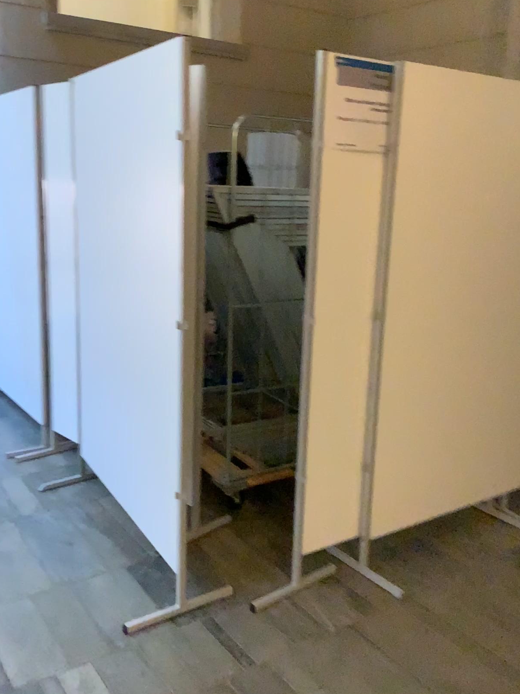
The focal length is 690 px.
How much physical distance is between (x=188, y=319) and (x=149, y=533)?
879 millimetres

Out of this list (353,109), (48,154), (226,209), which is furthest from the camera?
(48,154)

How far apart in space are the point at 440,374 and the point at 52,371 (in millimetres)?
2100

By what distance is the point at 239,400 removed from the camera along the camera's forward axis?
12.6 ft

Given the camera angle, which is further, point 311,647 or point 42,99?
point 42,99

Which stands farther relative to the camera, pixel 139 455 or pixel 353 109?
pixel 139 455

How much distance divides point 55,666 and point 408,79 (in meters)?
2.27

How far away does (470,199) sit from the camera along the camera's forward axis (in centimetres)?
270

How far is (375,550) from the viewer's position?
293 cm

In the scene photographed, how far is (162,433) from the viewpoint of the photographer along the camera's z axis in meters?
2.60

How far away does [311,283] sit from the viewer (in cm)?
243

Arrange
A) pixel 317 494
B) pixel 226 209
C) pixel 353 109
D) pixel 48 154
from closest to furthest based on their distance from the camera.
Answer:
1. pixel 353 109
2. pixel 317 494
3. pixel 226 209
4. pixel 48 154

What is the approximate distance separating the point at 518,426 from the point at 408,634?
125 centimetres

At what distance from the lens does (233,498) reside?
326 centimetres

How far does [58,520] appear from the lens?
10.1 feet

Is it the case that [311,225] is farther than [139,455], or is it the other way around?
[139,455]

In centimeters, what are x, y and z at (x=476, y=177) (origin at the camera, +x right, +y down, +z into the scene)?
(86, -67, 269)

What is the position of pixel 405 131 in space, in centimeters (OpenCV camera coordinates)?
(52, -77, 244)

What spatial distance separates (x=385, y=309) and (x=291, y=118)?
3.26 ft

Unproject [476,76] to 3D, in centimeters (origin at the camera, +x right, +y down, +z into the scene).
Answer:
(84, -104, 260)

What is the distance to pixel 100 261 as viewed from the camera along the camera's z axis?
115 inches

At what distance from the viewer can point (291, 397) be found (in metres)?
3.32

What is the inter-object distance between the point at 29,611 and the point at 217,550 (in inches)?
29.9
